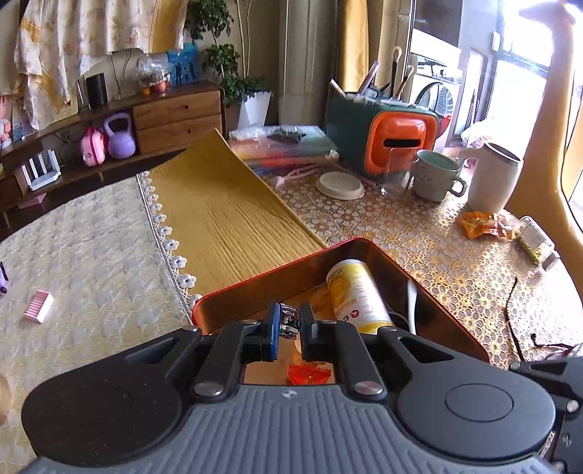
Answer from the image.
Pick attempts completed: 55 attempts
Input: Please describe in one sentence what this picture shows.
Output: A black gripper is positioned over a brown tray holding a yellow and white cylindrical item and other objects, on a patterned tabletop in a room with wooden drawers, plants and curtains.
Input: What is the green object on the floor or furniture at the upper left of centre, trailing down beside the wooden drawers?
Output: A leafy plant
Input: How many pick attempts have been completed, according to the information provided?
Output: 55 attempts
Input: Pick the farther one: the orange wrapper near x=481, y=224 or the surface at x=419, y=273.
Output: the orange wrapper near x=481, y=224
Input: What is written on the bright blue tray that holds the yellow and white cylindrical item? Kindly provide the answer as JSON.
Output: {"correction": "The tray holding the yellow and white cylindrical item is brown, not bright blue."}
